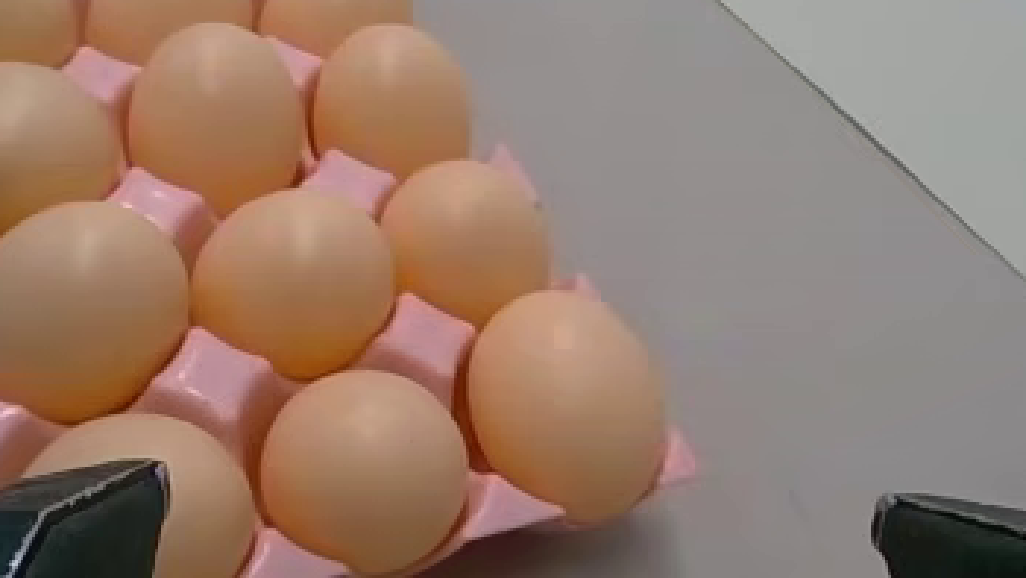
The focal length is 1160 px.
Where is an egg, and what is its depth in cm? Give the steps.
Pixel: (364, 456)
Endpoints: (273, 422), (459, 515)
Size in pixels = √((459 − 273)² + (515 − 422)²) = 208 px
True size ≈ 3.9 cm
Depth = focal length × true size / size in pixels = 1160 × 3.9 / 208 = 21.8 cm
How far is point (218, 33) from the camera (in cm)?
26.4
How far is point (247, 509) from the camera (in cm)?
19.9
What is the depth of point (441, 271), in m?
0.247
